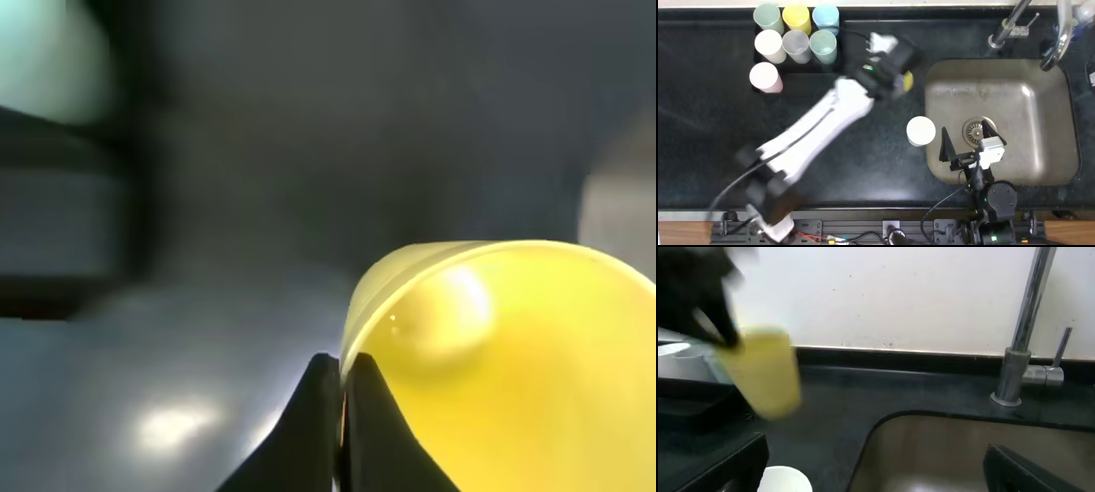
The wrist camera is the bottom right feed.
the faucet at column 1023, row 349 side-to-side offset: 22.3 cm right
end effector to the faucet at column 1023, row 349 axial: 25.2 cm
